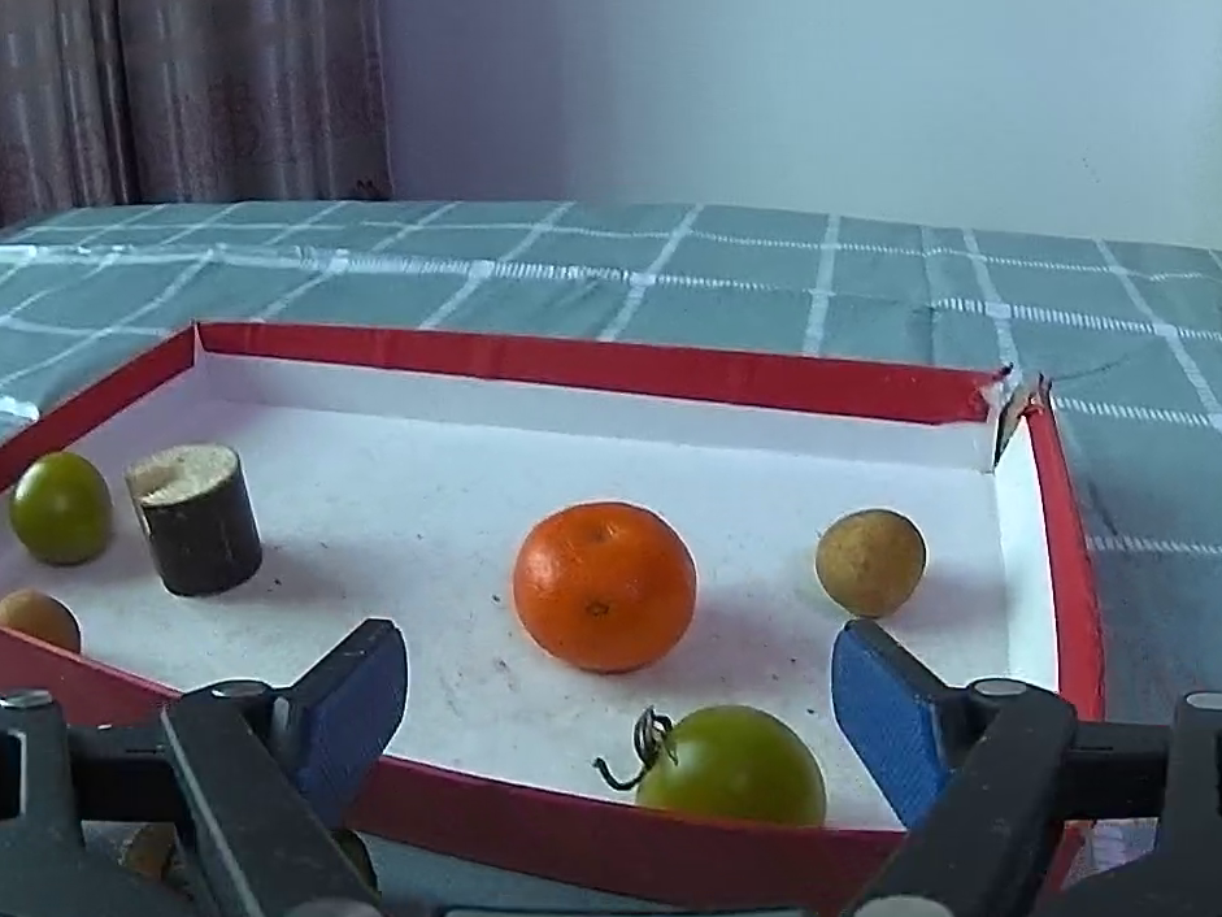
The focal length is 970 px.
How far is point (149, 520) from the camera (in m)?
0.250
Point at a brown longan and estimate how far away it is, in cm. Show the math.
Location: (873, 564)
Opposite edges: (832, 599), (910, 521)
Apparent size = sqrt((910 - 832)**2 + (599 - 521)**2) = 110 px
Actual size ~ 2.9 cm
Depth = focal length * actual size / apparent size = 970 * 2.9 / 110 = 25.6 cm
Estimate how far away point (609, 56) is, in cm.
120.7
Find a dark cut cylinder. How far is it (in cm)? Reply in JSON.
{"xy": [194, 522], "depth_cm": 25.3}
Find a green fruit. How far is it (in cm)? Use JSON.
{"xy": [61, 509], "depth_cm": 26.7}
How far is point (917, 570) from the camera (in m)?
0.243
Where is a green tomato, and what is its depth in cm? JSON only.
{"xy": [733, 769], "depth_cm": 16.6}
